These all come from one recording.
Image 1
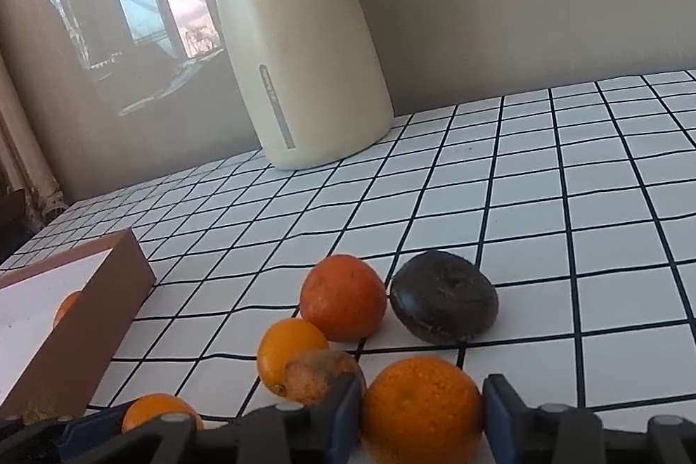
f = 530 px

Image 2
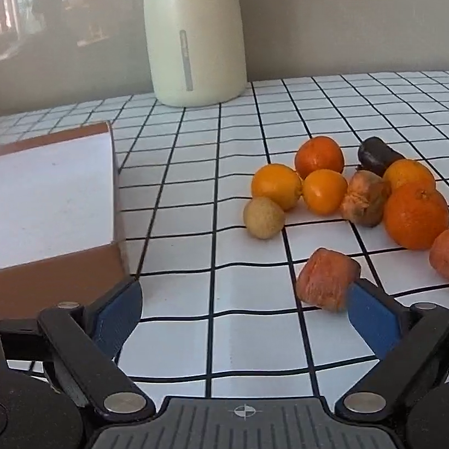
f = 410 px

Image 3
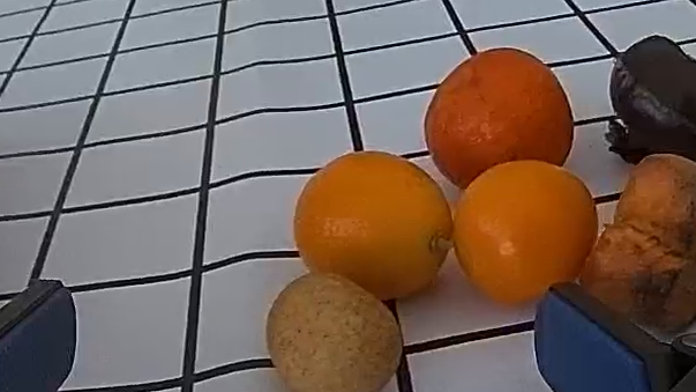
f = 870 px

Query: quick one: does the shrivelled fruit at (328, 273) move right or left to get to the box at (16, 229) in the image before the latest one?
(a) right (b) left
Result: b
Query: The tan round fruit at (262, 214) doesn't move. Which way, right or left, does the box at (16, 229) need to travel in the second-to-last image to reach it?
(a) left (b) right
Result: b
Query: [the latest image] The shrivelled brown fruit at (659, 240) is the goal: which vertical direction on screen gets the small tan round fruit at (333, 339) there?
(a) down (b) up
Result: b
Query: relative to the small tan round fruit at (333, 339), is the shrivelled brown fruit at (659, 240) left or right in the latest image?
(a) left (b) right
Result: b
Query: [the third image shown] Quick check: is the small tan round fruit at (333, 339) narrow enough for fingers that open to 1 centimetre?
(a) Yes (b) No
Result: b
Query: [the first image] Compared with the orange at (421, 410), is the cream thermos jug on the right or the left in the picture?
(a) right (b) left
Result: b
